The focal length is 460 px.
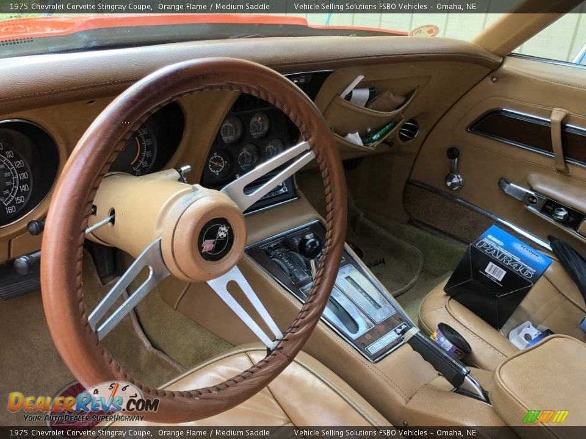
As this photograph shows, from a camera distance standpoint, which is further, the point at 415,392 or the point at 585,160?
the point at 585,160

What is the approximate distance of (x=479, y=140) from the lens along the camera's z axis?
70.3 inches

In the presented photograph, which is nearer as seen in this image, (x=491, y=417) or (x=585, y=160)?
(x=491, y=417)

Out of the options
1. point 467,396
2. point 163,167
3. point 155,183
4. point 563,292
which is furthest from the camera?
point 563,292

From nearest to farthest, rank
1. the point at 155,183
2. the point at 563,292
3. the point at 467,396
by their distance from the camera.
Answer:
the point at 155,183, the point at 467,396, the point at 563,292

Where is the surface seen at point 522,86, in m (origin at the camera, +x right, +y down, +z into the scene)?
(0.80, -0.47, 1.61)

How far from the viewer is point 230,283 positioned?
4.36 feet

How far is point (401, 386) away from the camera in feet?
3.65

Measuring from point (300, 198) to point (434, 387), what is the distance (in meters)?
0.76

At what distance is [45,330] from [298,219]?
83 centimetres

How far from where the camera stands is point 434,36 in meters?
1.61

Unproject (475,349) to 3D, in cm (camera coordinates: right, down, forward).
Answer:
(51, 37, 129)

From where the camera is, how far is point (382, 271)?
204cm

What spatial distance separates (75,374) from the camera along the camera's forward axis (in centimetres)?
61

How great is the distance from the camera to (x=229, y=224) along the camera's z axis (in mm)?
748

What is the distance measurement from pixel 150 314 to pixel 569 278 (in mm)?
1365

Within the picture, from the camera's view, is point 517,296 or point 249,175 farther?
point 517,296

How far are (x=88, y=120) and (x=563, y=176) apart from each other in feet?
4.88

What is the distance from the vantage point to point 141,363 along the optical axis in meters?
1.48

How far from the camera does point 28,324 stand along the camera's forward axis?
1343 millimetres

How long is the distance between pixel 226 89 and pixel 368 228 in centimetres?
155

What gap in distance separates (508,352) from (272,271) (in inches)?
27.3

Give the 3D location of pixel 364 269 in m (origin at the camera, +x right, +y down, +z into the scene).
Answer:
(0.22, 0.16, 1.44)
